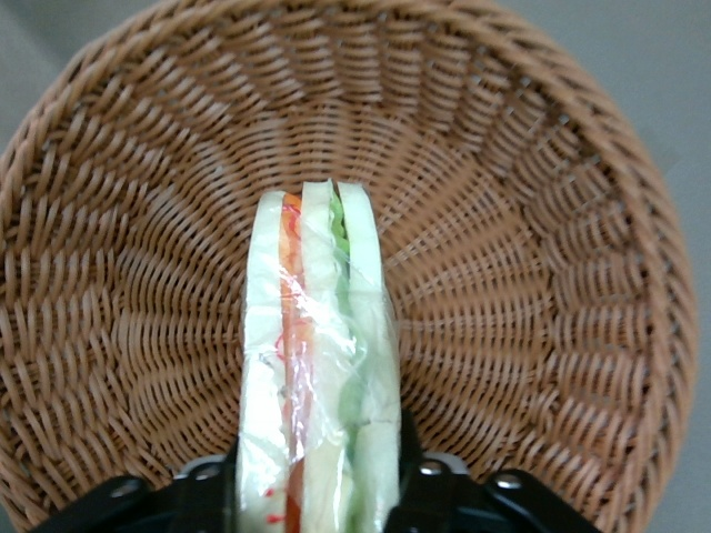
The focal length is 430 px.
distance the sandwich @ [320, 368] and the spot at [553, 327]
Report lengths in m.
0.127 m

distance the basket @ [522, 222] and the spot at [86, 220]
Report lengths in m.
0.207 m

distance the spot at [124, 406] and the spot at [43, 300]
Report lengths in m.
0.068 m

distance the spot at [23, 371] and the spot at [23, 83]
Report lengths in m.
0.155 m

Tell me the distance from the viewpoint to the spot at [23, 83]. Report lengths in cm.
23.3 cm

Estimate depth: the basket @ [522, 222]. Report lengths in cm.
20.5 cm

